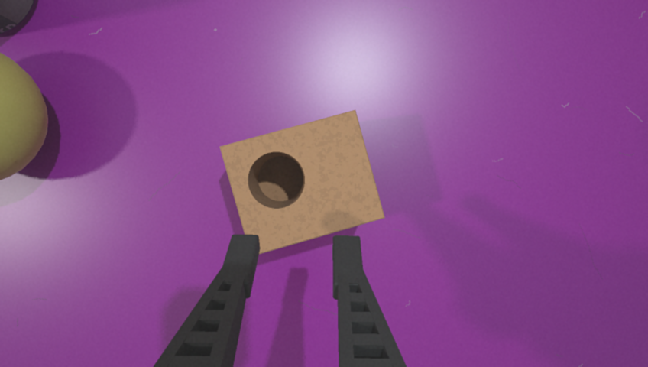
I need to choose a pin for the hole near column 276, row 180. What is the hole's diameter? 2.5cm.
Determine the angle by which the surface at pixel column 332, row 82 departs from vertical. 90°.
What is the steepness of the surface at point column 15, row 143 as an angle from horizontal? 77°.
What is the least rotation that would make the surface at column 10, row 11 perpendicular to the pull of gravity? 90°.
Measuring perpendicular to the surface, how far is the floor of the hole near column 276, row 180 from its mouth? 4.7cm.
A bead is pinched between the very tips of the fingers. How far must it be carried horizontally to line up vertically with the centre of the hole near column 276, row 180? 2.2cm.
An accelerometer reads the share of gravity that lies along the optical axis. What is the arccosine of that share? 4°.
